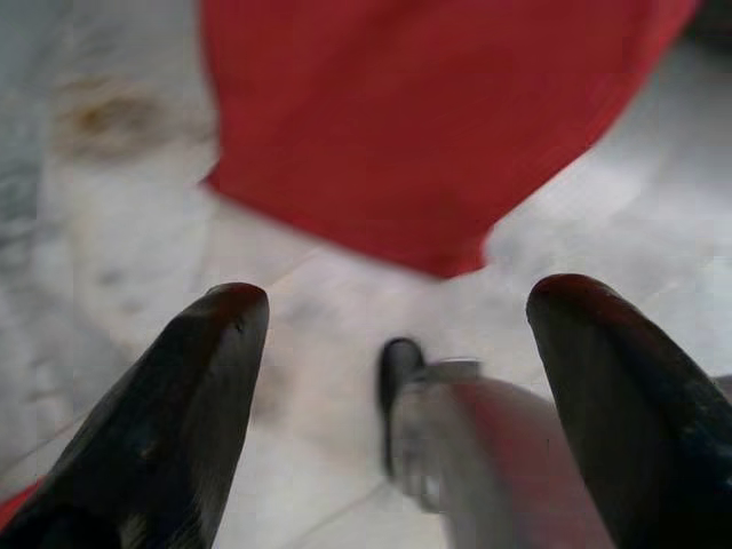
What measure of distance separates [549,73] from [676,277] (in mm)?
446

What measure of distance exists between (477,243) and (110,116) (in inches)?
20.76

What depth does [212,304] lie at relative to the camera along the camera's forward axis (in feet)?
0.273

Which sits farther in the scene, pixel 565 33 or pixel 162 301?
pixel 162 301

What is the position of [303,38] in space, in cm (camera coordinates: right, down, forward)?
(-4.6, -16.8, 33.2)

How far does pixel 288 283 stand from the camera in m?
0.625

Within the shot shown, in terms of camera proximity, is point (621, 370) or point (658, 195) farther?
point (658, 195)

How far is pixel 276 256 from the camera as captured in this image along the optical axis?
62.4cm

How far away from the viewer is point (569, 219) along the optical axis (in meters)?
0.623

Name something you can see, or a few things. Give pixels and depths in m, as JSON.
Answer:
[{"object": "pillow", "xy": [435, 114], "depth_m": 0.368}]

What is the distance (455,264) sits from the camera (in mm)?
571

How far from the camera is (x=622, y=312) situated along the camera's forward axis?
0.078 m

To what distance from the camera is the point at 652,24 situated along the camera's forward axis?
11.95 inches

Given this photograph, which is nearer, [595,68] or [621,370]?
[621,370]

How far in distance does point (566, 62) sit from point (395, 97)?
124 millimetres

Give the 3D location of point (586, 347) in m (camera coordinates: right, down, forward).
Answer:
(0.037, 0.013, 0.079)

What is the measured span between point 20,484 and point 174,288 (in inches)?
13.67

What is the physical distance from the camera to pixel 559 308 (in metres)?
0.090
